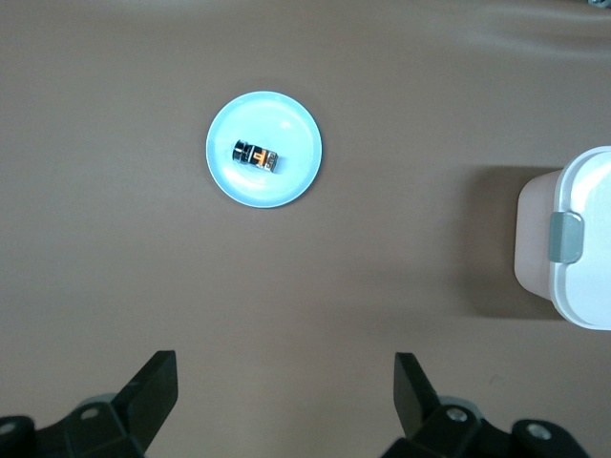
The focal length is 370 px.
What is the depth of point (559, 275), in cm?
47.3
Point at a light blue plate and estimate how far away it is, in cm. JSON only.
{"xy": [272, 121], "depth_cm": 60.4}
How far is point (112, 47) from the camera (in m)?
0.600
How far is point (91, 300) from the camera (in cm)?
61.6
